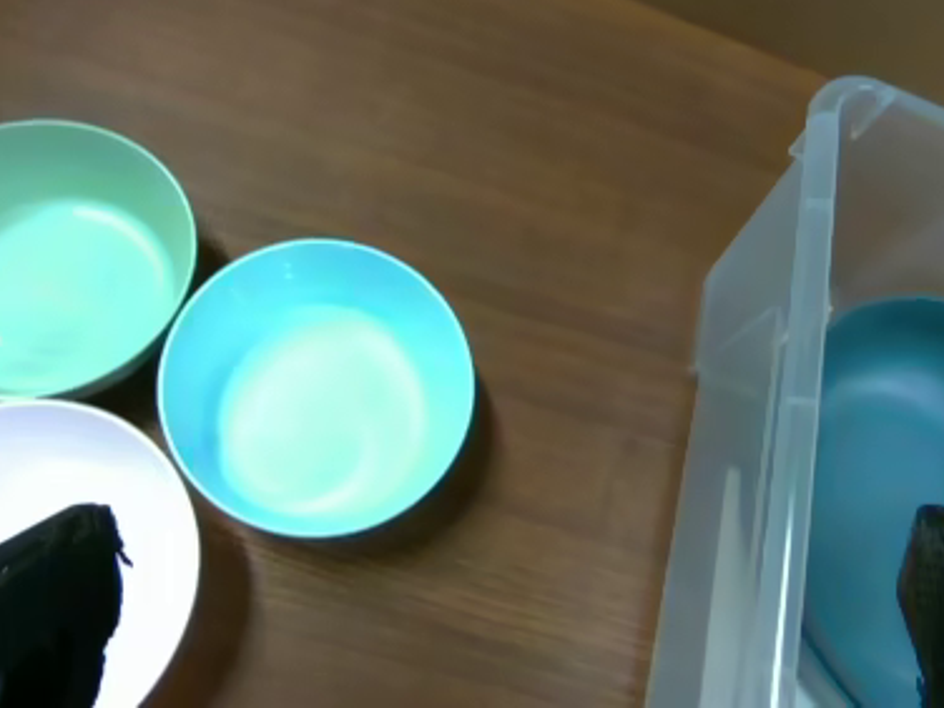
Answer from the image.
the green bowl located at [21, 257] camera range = 0.36 m
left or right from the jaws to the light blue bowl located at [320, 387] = left
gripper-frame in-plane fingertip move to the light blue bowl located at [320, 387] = left by 0.09 m, then down by 0.14 m
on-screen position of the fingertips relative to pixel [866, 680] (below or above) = above
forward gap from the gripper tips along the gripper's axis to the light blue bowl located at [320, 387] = 0.23 m
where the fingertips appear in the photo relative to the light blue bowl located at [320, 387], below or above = below
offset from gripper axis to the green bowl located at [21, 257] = left by 0.22 m, then down by 0.08 m
